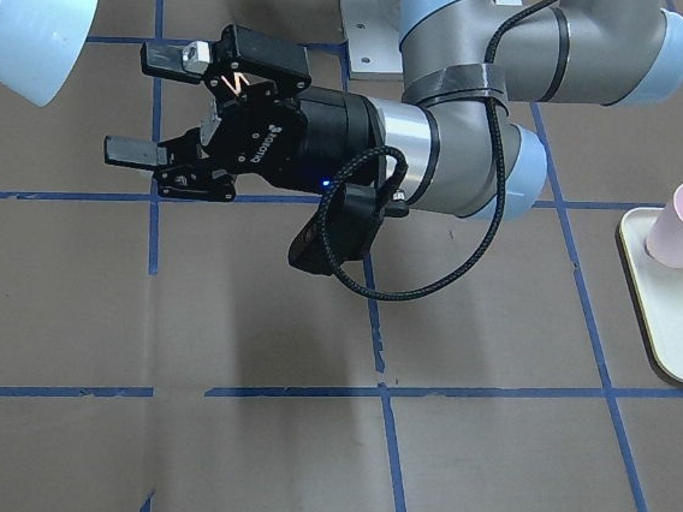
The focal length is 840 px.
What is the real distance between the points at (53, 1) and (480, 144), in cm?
32.4
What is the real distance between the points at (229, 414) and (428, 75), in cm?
39.0
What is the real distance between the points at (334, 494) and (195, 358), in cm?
19.5
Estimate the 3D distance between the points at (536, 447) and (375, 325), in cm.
20.2
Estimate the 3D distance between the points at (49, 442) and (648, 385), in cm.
62.2
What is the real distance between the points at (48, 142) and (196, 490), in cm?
45.1
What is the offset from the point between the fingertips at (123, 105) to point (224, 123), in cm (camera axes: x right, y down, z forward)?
6.6, 1.0, 0.9
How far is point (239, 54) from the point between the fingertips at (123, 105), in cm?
9.1
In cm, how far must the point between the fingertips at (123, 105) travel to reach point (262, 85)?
9.3
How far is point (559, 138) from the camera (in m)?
1.042
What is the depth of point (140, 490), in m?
0.802
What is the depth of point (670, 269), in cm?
94.6
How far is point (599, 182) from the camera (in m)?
1.010
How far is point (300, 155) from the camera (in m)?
0.562
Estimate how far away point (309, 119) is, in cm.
55.8
